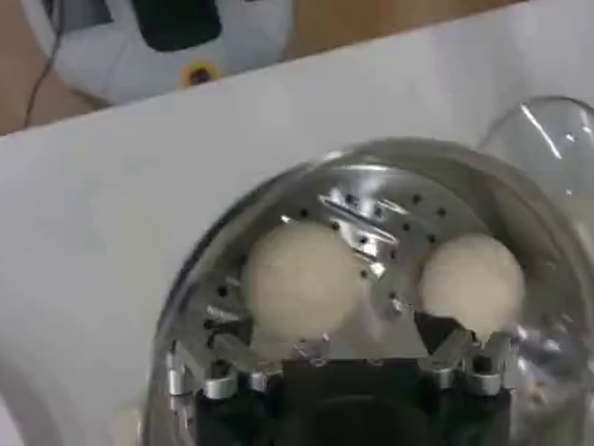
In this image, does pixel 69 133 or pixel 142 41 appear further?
pixel 142 41

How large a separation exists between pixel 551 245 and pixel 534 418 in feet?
0.452

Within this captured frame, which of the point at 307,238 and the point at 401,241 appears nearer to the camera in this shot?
the point at 307,238

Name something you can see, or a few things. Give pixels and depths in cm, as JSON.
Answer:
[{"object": "steamer", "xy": [437, 158], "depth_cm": 23.0}]

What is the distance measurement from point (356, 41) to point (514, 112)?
2.404 feet

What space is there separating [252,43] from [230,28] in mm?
55

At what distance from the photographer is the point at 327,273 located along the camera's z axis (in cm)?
23.0

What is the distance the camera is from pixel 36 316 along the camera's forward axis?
0.367 m

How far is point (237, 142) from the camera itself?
41.6 cm

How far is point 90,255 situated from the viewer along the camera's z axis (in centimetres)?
37.8

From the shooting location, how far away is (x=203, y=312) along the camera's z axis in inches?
10.00

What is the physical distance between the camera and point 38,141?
370mm

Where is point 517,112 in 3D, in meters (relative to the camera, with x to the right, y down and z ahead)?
(0.291, -0.146, 0.504)

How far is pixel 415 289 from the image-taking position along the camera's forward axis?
29.4 centimetres

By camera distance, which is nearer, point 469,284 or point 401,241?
point 469,284

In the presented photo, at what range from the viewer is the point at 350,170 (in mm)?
280

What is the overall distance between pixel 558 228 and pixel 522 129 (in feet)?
1.039

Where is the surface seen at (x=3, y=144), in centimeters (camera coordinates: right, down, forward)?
(-26.1, -6.9, 36.4)
